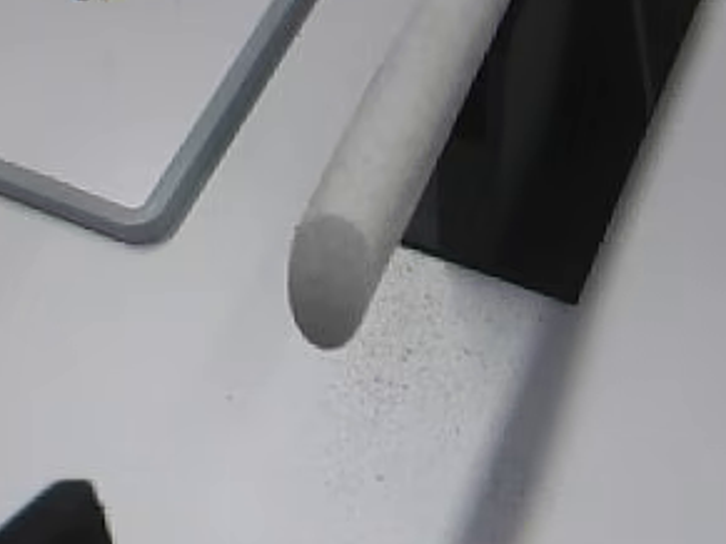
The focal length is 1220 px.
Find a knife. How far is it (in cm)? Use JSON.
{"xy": [422, 101], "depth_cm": 26.1}
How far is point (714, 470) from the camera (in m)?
0.38
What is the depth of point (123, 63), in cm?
43.2
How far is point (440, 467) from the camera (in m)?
0.38
